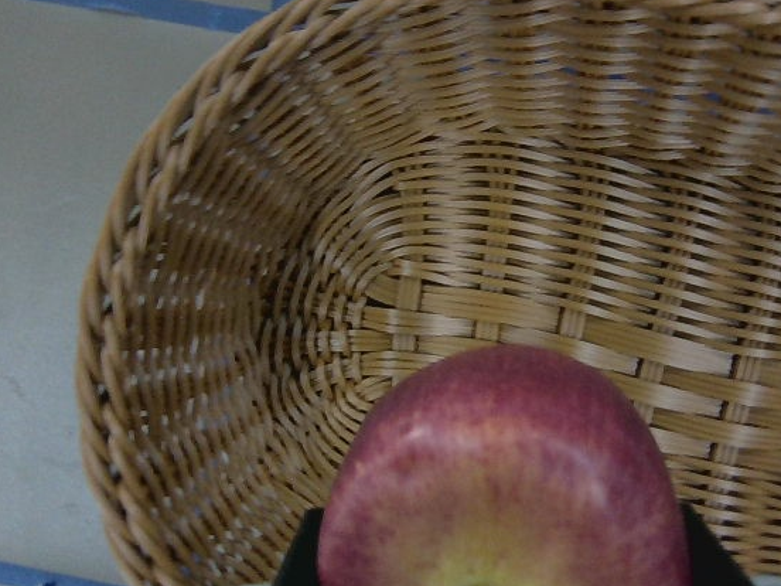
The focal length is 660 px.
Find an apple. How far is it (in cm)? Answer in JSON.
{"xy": [502, 501], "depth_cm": 11.9}
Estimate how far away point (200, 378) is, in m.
0.23
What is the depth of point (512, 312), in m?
0.25
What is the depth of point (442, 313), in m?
0.25
